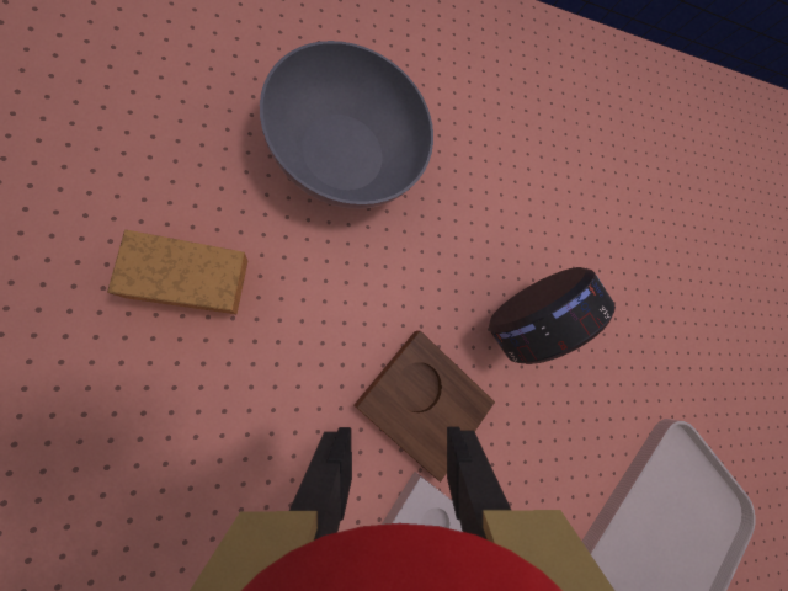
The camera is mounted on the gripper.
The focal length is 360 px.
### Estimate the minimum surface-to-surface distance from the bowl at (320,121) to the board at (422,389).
4 inches

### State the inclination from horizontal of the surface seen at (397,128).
46°

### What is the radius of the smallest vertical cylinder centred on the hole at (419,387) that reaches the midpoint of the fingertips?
2 inches

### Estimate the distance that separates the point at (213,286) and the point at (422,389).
6 inches

